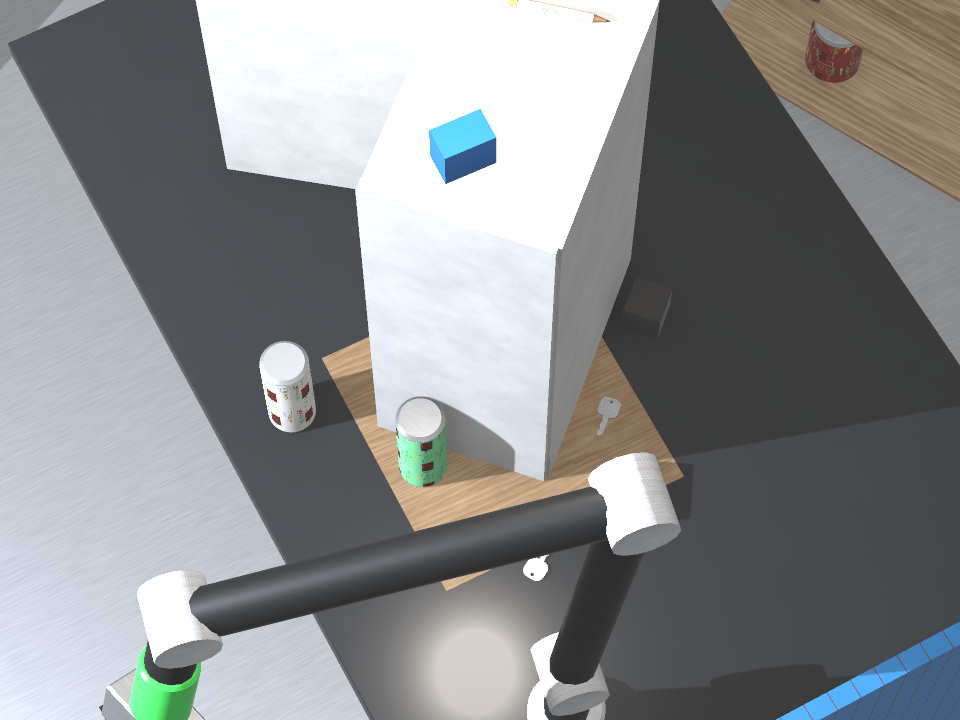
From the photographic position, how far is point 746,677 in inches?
107.74

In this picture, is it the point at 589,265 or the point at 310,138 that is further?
the point at 310,138

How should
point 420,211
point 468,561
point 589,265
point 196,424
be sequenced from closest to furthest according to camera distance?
point 468,561, point 420,211, point 589,265, point 196,424

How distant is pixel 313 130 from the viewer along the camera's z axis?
9.438ft

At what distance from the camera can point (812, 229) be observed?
2.964 meters

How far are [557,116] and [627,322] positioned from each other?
1.758 ft

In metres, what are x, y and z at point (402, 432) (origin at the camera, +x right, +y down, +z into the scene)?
(-0.082, 0.077, 2.714)

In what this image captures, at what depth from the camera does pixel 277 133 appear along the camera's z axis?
289.8cm

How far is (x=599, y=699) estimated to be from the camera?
257.4cm

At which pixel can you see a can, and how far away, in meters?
[421, 441], 2.711 meters

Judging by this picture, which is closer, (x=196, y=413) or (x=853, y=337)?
(x=853, y=337)

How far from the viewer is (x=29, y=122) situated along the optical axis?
160.59 inches

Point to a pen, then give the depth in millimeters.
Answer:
[557,10], 2440 millimeters

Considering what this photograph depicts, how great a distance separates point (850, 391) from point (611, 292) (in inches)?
11.46

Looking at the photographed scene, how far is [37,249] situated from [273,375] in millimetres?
1341

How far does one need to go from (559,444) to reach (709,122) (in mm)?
456

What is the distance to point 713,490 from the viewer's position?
9.276ft

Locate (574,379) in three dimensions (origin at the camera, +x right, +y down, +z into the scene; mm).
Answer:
(102, 21, 2777)

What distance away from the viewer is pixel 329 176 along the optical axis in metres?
2.968
